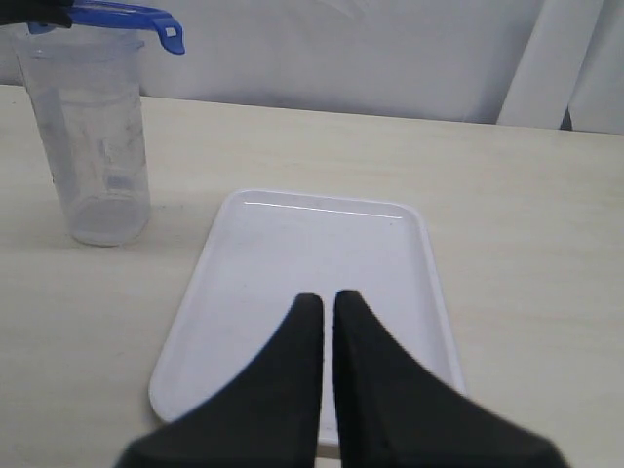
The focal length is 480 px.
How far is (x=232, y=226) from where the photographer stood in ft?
1.497

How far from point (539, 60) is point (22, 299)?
2.099ft

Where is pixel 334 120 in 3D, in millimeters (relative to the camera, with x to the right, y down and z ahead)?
(35, -135, 691)

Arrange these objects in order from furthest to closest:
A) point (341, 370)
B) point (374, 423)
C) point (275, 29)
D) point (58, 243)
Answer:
1. point (275, 29)
2. point (58, 243)
3. point (341, 370)
4. point (374, 423)

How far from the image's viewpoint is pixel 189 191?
19.73 inches

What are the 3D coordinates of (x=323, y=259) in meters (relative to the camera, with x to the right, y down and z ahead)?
(0.011, 0.040, 0.427)

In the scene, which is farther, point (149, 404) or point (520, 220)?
point (520, 220)

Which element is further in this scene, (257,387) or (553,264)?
(553,264)

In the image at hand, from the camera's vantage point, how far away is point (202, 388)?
312 millimetres

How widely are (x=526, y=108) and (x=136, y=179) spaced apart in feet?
1.785

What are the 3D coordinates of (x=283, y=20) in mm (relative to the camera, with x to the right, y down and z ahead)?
(-37, -260, 648)

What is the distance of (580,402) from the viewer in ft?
1.079

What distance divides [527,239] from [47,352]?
1.407 feet

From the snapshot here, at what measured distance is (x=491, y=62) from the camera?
2.220 feet

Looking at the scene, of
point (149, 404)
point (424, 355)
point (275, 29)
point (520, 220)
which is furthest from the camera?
point (275, 29)

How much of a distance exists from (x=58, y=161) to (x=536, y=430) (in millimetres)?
387

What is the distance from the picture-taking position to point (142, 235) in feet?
1.424

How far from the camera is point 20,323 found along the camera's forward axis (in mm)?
342

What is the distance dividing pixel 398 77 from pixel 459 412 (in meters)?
0.675

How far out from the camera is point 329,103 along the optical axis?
717 mm

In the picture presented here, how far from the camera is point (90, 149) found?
1.194ft

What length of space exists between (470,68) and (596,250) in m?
0.320

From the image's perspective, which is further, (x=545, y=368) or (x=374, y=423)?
(x=545, y=368)
